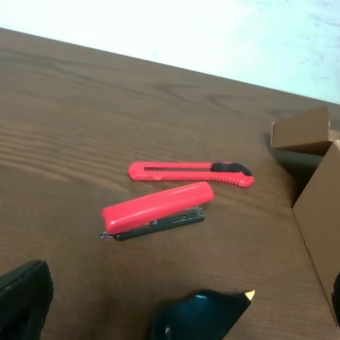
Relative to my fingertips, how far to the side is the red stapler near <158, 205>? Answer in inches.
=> 1.1 to the left
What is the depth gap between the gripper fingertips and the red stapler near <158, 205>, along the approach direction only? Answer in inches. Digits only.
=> 6.2
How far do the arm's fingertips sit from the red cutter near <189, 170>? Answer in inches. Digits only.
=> 10.5
